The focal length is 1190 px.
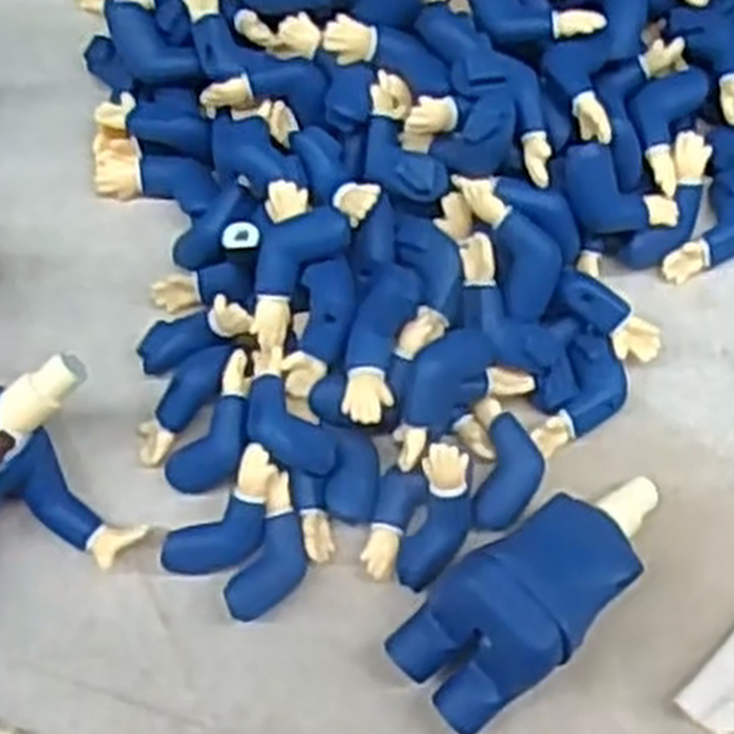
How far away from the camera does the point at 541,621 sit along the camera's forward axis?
200 mm

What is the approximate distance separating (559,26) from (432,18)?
2.5 cm

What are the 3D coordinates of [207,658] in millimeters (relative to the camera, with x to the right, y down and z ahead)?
(-30, 55, 221)

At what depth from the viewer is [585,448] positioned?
23.4cm

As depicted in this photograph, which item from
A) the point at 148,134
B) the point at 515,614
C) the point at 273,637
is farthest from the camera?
the point at 148,134

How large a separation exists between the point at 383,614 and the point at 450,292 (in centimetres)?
6.3

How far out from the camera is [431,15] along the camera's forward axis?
236 millimetres

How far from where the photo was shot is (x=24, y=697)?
0.22 metres

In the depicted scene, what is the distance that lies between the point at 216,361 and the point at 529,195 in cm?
6.8

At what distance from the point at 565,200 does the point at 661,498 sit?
2.39 inches

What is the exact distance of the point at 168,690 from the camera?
218mm

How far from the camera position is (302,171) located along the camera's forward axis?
0.23 metres

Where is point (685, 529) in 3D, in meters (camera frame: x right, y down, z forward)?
(0.061, 0.031, 0.228)

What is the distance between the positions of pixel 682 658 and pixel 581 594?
0.03 metres

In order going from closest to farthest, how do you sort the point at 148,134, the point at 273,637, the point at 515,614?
the point at 515,614 → the point at 273,637 → the point at 148,134

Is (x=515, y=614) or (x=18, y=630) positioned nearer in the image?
(x=515, y=614)

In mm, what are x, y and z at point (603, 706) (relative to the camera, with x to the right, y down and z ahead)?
(44, 63, 218)

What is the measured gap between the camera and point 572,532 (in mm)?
211

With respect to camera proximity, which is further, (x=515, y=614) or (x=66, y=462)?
(x=66, y=462)

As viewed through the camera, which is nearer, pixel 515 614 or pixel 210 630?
pixel 515 614

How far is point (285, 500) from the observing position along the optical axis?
22.4cm

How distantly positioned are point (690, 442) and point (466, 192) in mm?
66

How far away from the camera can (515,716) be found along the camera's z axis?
216 mm
